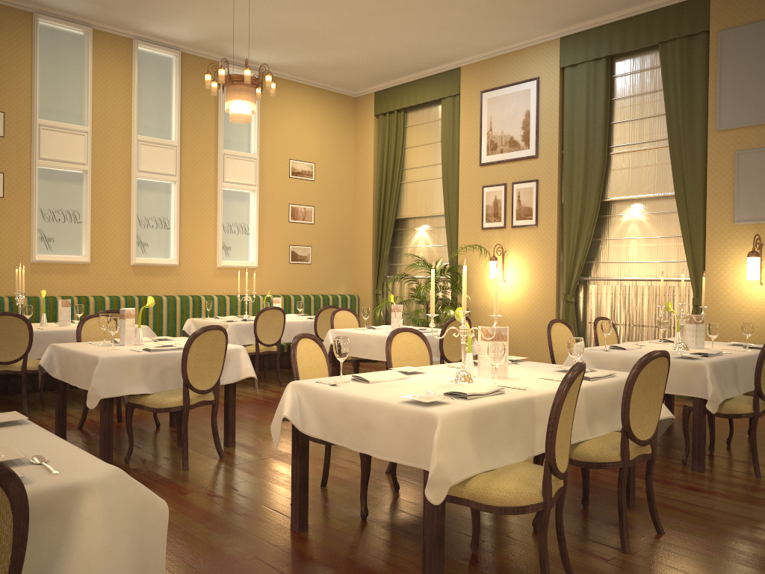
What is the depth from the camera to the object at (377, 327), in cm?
709.7
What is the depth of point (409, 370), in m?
3.70
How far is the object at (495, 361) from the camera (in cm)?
317.7
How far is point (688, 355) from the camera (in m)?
4.78
